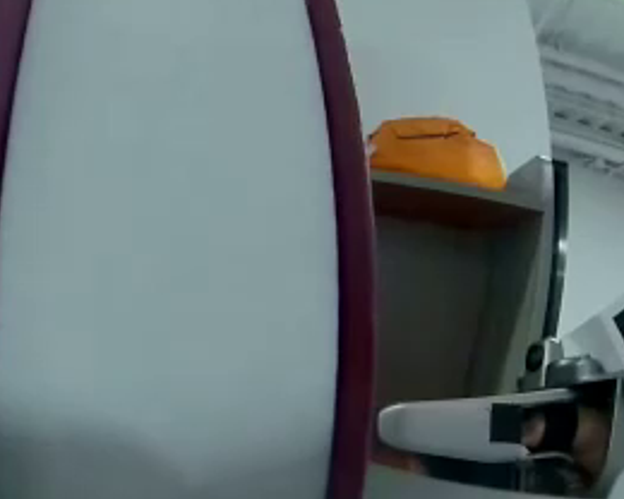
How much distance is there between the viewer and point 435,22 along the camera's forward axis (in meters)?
0.557

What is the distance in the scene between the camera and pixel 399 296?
0.499 m

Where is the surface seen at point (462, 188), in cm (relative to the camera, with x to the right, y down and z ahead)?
(15.0, -5.9, 38.7)

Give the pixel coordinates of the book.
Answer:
(154,267)

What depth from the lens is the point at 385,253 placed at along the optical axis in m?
0.510

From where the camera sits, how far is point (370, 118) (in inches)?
20.95

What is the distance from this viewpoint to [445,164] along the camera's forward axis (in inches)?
16.14

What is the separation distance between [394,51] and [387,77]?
0.049 m

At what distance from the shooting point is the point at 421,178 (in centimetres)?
38.8

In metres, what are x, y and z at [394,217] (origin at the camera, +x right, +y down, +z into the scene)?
(0.107, -0.041, 0.505)

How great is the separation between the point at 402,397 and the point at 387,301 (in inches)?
4.73

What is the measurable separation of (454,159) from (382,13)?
305 mm

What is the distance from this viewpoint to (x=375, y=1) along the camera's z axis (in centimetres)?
56.1

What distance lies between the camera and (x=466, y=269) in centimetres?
48.8
